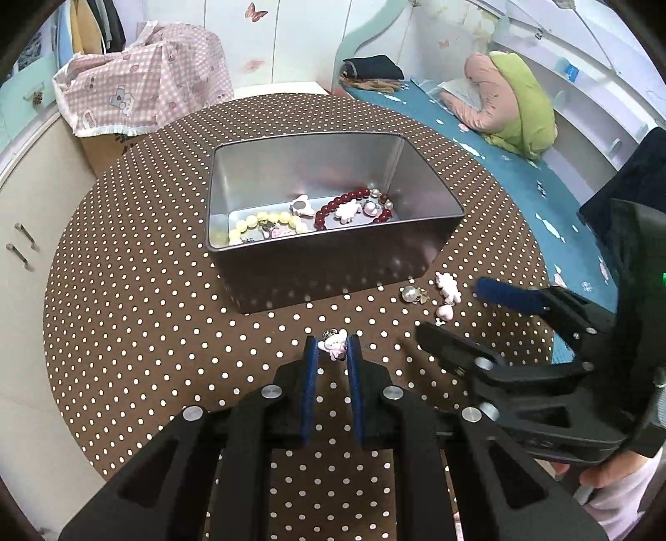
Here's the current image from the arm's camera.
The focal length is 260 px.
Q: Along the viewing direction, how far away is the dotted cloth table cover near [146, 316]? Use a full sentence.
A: Relative to the camera, the dotted cloth table cover near [146, 316] sits at a depth of 15 cm.
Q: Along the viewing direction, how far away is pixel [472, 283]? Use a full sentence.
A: Relative to the camera, pixel [472, 283] sits at a depth of 20 cm.
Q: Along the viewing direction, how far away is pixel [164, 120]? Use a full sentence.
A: Relative to the camera, pixel [164, 120] sits at a depth of 56 cm.
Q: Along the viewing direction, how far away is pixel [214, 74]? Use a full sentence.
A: Relative to the camera, pixel [214, 74] sits at a depth of 82 cm.
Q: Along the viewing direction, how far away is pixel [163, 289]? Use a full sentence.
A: Relative to the camera, pixel [163, 289] sits at a depth of 16 cm.
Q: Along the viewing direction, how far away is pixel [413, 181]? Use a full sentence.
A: Relative to the camera, pixel [413, 181] sits at a depth of 18 cm.
